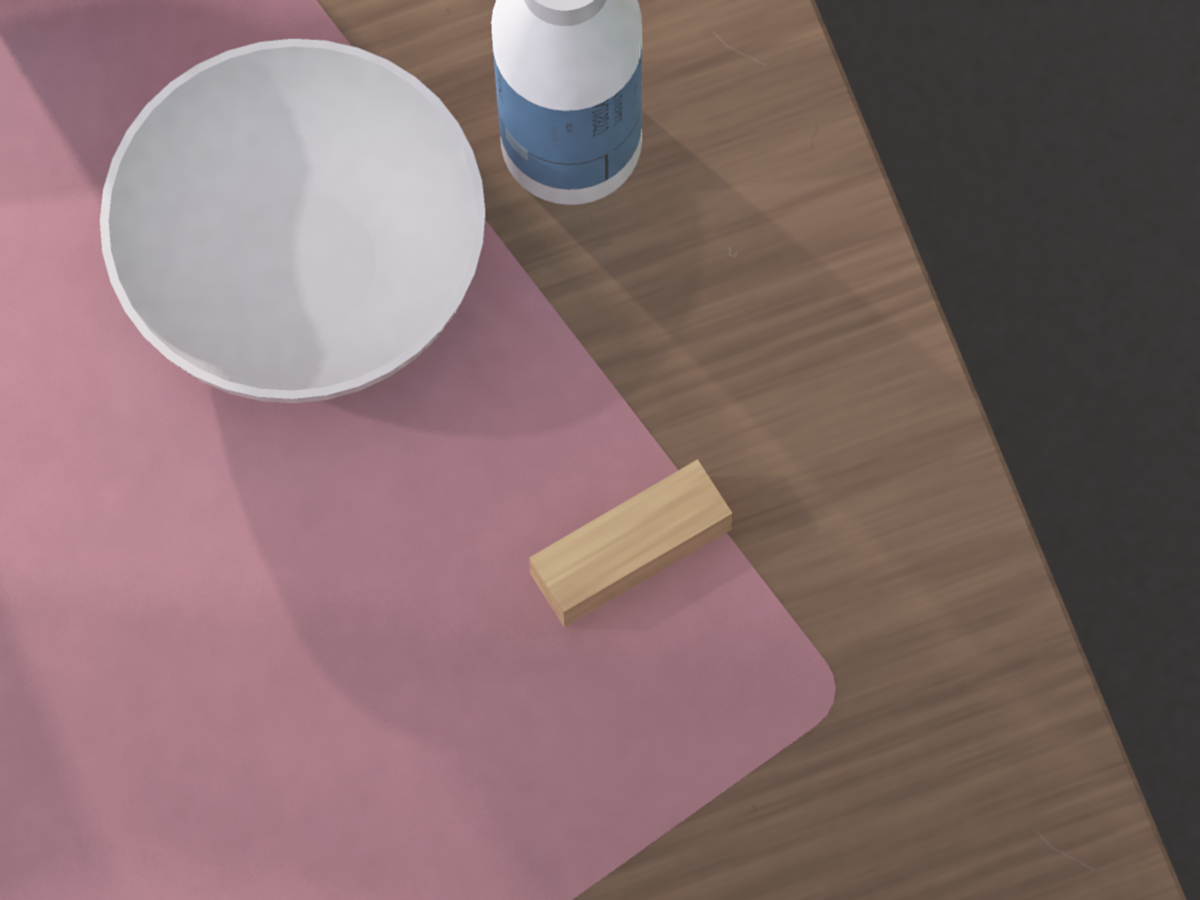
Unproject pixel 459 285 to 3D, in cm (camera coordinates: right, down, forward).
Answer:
(-4.9, -5.8, 156.1)

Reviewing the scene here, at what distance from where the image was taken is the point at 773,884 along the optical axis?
60.42 inches

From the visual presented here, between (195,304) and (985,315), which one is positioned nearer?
(195,304)

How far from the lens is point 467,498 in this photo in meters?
1.578

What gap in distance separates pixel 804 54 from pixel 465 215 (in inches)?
5.86

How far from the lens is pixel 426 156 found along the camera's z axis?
159.1 cm

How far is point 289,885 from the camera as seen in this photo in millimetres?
1535

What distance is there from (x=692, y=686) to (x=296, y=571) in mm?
146

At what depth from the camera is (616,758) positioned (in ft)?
5.080

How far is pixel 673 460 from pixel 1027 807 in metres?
0.176

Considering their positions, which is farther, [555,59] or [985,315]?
[985,315]

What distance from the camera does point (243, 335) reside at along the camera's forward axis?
1.593 m

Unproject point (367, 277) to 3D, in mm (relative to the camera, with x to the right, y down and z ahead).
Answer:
(-84, -62, 1600)

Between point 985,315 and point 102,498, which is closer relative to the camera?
point 102,498

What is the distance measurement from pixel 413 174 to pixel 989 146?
816 mm

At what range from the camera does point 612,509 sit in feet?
5.105

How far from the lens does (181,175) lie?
5.239ft
